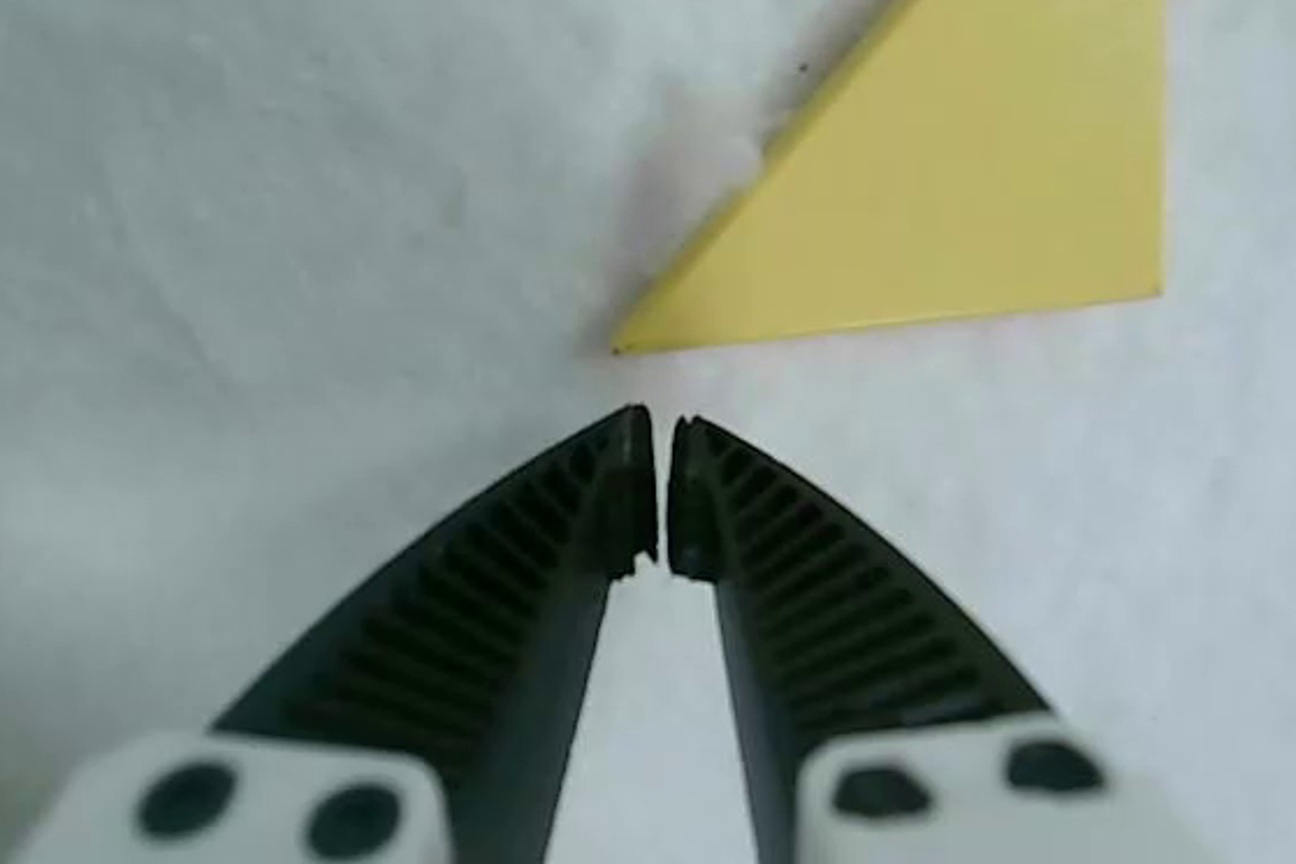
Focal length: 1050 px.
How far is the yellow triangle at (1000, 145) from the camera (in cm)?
14.3
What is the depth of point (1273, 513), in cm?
15.8
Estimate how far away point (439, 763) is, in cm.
8.1
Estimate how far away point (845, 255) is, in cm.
13.3
